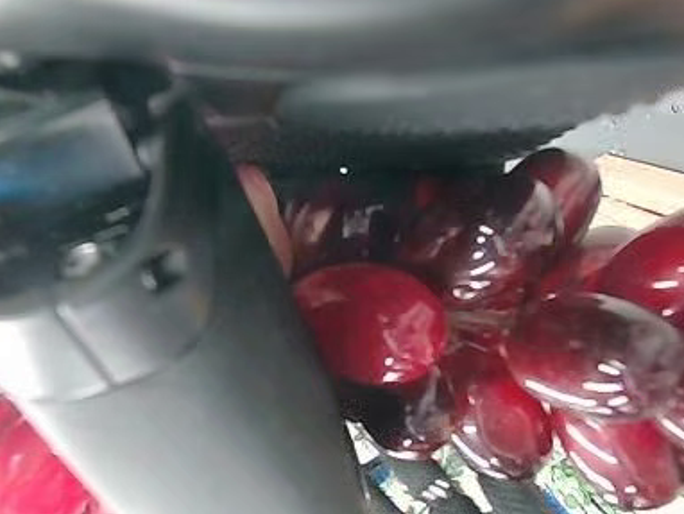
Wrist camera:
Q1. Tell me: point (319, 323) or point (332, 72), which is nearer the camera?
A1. point (332, 72)

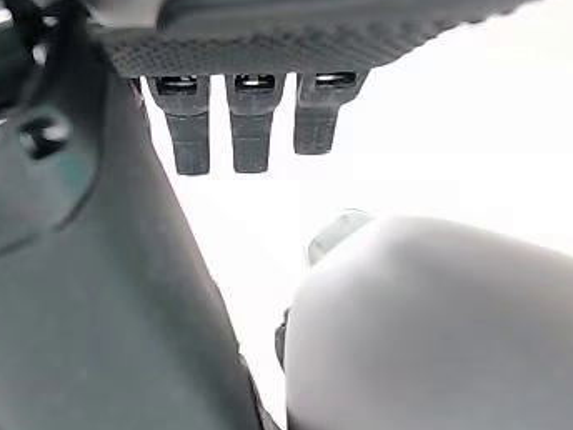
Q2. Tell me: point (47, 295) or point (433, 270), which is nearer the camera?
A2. point (47, 295)

